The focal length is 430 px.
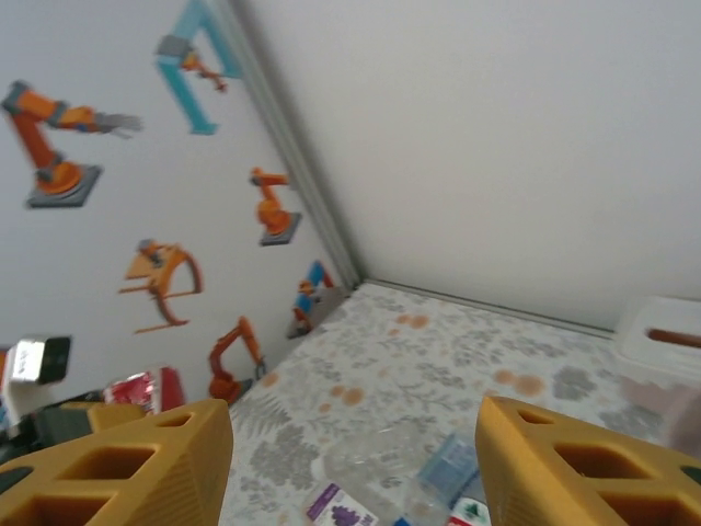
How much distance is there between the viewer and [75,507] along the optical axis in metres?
0.059

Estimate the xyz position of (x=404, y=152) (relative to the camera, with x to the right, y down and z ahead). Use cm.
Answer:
(9.7, -19.9, 78.7)

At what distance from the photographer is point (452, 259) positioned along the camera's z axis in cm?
86.8

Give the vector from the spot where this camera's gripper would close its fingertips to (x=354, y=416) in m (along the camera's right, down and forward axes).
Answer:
(0.004, 0.227, 0.633)

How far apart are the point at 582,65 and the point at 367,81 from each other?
359 mm

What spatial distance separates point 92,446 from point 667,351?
0.606 m

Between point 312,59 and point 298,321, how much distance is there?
0.581 m

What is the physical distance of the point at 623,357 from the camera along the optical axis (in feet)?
1.711

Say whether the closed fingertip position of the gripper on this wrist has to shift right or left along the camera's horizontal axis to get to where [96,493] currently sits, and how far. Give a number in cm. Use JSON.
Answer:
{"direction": "left", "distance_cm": 3.5}

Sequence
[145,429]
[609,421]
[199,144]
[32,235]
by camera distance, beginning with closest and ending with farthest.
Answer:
[145,429]
[609,421]
[32,235]
[199,144]

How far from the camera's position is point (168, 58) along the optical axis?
0.780 meters

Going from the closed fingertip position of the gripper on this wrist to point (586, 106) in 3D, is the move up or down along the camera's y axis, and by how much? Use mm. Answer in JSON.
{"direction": "up", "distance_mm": 224}

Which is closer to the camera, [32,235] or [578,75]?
[578,75]

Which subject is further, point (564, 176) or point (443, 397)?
point (443, 397)

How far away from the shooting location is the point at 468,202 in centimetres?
74.8

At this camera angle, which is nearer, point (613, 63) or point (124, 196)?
point (613, 63)

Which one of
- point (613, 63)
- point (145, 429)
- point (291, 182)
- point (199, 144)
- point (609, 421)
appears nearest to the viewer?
point (145, 429)

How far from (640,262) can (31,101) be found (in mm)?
935

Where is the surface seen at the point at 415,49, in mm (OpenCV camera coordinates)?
(96, -319, 645)

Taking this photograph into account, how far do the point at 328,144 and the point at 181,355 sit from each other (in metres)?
0.537

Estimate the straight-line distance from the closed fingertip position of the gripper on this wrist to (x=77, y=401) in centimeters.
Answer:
41.6

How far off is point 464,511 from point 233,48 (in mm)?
863

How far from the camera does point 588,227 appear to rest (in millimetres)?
616

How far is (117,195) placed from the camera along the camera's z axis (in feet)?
2.487

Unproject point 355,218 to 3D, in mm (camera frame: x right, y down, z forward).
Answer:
(9, -104, 1041)

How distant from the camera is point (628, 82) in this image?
47.8 centimetres

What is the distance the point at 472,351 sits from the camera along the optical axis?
2.439 feet
